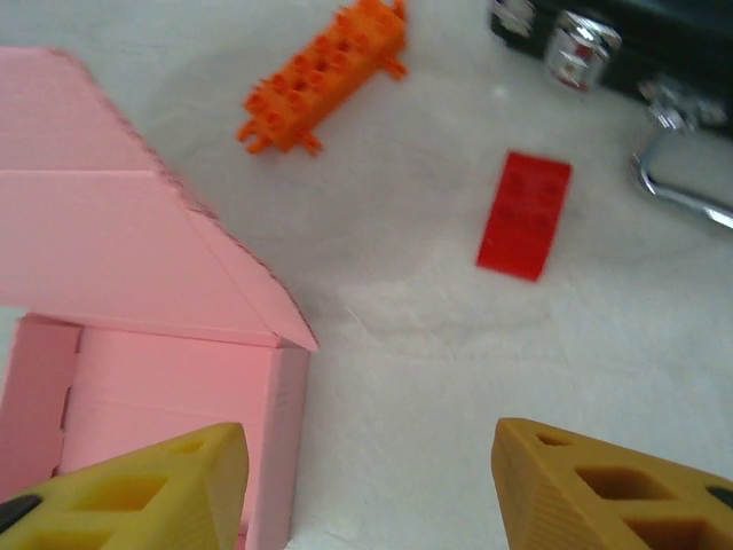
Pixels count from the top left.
Prompt: Which way, right or left in the camera's view, would the orange toy brick at (364, 37) move if kicked on the side turned toward the small red block at (533, 186)?
Response: left

Prompt: If the gripper moved a little to the left in this view, would it get closer to the small red block at (533, 186)?
Response: no

Prompt: Suppose the photo is turned upside down. Does the small red block at (533, 186) end up nearer the top than the orange toy brick at (364, 37)?
Response: yes

Prompt: Is the claim 'the paper box at (146, 266) is not on the left side of the photo' correct?
Response: no

